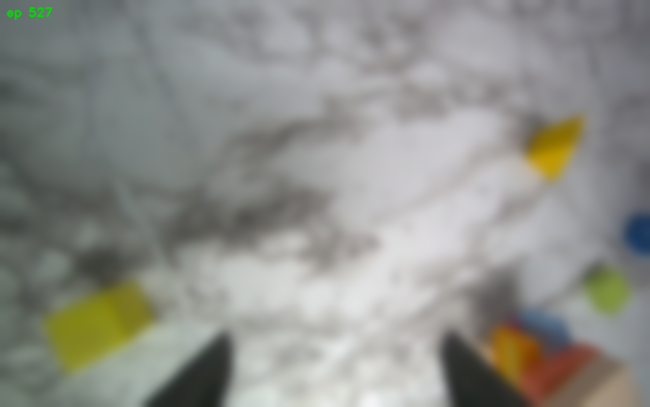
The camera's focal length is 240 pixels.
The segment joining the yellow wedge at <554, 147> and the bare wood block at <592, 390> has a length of 6.9 inches.
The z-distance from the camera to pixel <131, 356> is 6.2 inches.
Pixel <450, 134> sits 8.4 inches from the camera.
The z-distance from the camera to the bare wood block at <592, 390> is 5.2 inches.
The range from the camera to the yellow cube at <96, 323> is 5.1 inches.
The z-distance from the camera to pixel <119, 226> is 6.4 inches.
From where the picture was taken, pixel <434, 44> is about 8.5 inches away.
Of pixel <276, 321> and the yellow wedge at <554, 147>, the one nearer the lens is pixel <276, 321>.
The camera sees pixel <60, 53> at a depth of 6.5 inches.
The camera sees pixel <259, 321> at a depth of 6.7 inches.
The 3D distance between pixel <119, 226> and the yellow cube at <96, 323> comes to 2.2 inches.
